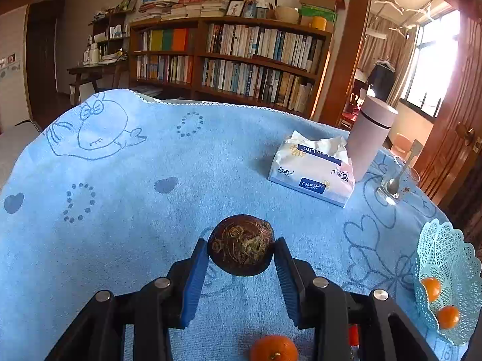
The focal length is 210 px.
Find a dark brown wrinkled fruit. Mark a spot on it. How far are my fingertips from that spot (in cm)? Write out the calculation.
Where the fingertips would meet: at (240, 244), depth ≈ 13.1 cm
Dark brown wrinkled fruit: at (240, 244), depth ≈ 11.5 cm
Ahead = object depth - fingertip depth = 11.5 - 13.1 = -1.6 cm
Right of the fingertips ≈ 0.0 cm
Down from the fingertips ≈ -0.4 cm
Distance = √(ahead² + right² + down²) = √((-1.6)² + 0.0² + (-0.4)²) = 1.6 cm
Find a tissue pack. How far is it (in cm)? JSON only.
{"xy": [316, 168], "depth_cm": 27.6}
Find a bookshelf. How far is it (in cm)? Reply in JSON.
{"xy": [195, 51], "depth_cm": 116.1}
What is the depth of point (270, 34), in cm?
94.2
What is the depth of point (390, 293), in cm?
18.8
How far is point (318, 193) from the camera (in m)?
0.286
